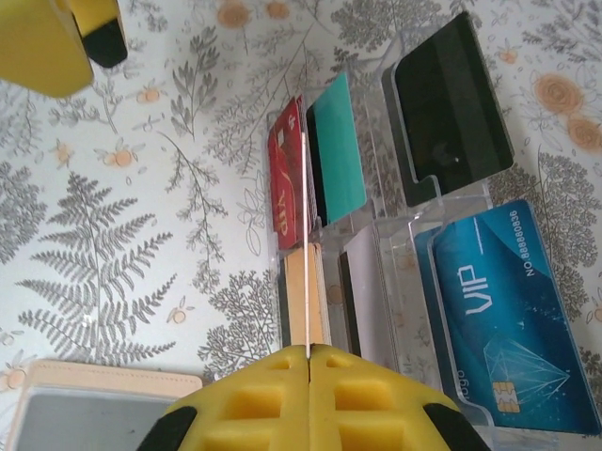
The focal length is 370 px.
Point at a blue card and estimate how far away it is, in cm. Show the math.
Position in the image: (519, 368)
Edge pixels: (462, 220), (529, 427)
Apparent span = sqrt((529 - 462)^2 + (427 - 220)^2) = 218 px
Actual span: about 8.4 cm
Depth = focal length * actual span / apparent span = 370 * 8.4 / 218 = 14.3 cm
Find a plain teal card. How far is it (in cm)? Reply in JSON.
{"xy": [335, 127], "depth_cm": 21.5}
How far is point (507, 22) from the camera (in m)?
0.330
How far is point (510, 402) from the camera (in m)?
0.141
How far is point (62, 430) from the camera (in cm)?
20.2
